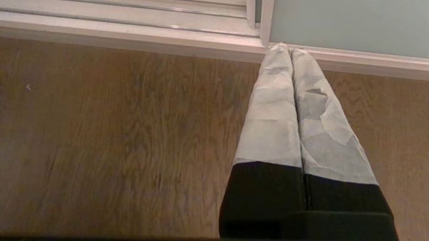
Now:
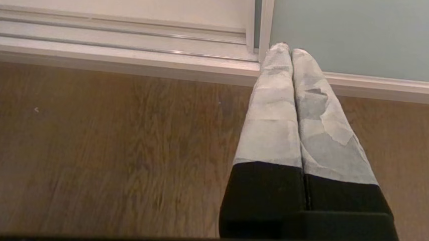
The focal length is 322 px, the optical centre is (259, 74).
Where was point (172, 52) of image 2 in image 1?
[169, 27]
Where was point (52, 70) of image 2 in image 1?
[42, 45]
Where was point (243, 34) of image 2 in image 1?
[244, 7]
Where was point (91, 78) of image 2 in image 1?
[84, 53]
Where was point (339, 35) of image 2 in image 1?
[348, 11]
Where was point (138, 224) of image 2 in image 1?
[137, 204]
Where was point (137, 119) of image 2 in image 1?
[133, 97]
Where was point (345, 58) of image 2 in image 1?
[353, 35]
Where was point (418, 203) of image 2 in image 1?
[422, 184]
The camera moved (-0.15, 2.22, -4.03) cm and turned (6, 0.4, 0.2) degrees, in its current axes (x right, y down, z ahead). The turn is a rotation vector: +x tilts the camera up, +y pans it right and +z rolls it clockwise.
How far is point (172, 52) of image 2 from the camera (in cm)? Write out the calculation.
Match in image 1: (169, 27)
Lens distortion: small
With the camera's turn undone = (169, 27) rotated by (-6, -0.4, -0.2) degrees = (167, 61)
Disparity in y = 61 − 52 = 9 px, too small to triangulate
Estimated depth ≈ 73.4 cm
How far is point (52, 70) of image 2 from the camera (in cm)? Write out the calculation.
Match in image 1: (42, 45)
Lens distortion: small
With the camera's turn undone = (42, 45) rotated by (-6, -0.4, -0.2) degrees = (40, 80)
Disparity in x = 40 − 52 = -12 px
Pixels from centre = 40 − 259 = -219 px
Depth = (focal length × move right − pixels from centre × move ahead) / disparity = (322 × (-0.15) − (-219) × (-4.03)) / (-12) = (-48.3 − 882.57) / (-12) = -930.87 / (-12) = 77.6 cm
